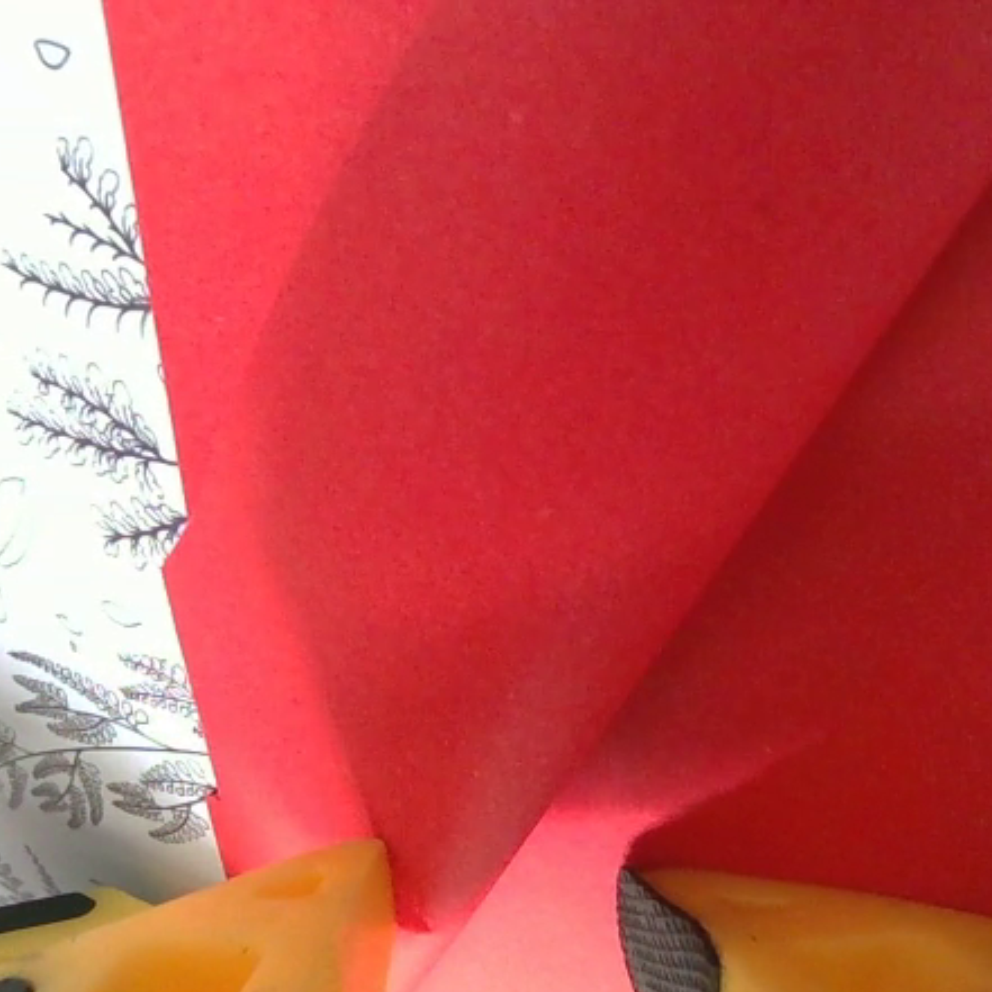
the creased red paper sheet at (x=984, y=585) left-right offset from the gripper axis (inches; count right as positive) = 1.1
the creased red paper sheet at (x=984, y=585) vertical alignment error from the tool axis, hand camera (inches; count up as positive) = 1.8
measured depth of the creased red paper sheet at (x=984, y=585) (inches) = 2.3
